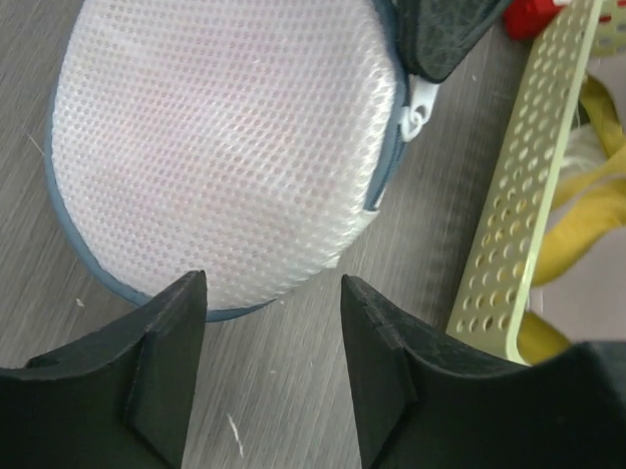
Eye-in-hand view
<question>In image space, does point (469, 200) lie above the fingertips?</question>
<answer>yes</answer>
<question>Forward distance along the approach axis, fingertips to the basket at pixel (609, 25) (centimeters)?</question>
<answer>23.7 cm</answer>
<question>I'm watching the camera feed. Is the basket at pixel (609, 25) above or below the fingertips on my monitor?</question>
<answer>above</answer>
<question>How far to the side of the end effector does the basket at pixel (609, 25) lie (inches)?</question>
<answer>9.7 in to the right</answer>
